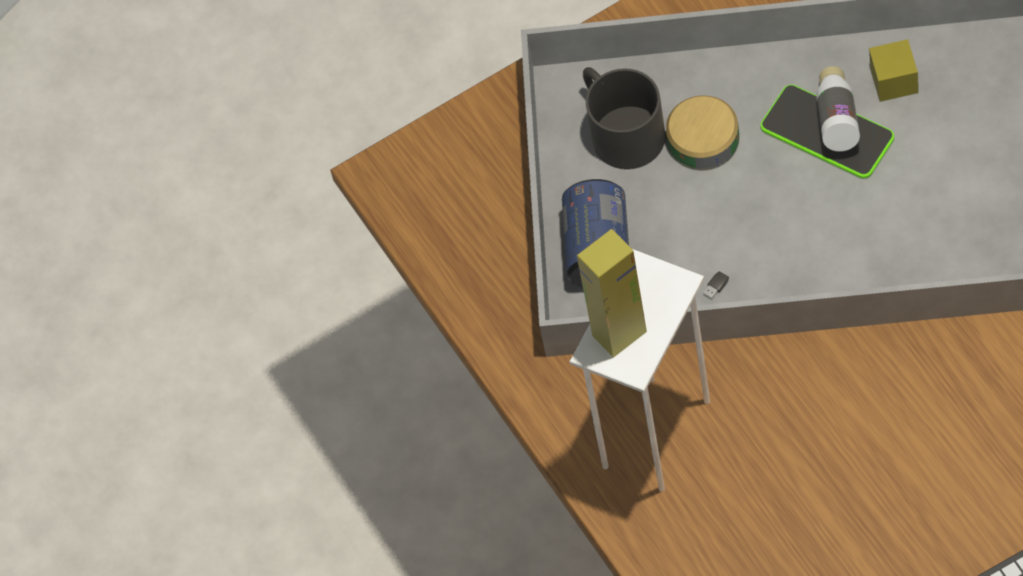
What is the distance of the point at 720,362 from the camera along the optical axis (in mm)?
4507

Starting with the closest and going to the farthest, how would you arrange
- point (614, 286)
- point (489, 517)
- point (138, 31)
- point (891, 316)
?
point (614, 286) < point (891, 316) < point (489, 517) < point (138, 31)

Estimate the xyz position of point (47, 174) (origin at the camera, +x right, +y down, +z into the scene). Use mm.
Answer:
(-647, -158, 5492)

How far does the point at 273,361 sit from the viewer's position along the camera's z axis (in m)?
5.310

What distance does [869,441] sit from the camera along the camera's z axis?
443.9cm

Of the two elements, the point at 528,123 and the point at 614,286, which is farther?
the point at 528,123

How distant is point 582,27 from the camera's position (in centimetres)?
465.7

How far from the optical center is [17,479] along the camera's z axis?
5.265 metres

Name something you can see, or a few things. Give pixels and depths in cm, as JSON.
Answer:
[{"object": "cube", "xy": [894, 70], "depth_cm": 461.1}, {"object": "mug", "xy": [624, 117], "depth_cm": 467.1}]

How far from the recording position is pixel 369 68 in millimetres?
5518

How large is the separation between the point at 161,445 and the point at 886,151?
3.862 feet

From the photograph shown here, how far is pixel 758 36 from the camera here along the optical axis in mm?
4691

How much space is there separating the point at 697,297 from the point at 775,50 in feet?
1.131

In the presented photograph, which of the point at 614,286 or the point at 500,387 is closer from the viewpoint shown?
the point at 614,286

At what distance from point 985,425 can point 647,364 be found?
0.457 metres

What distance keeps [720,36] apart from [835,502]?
61.8cm

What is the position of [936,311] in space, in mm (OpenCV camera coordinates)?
(484, 27, 4489)

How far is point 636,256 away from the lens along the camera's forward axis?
426.8cm
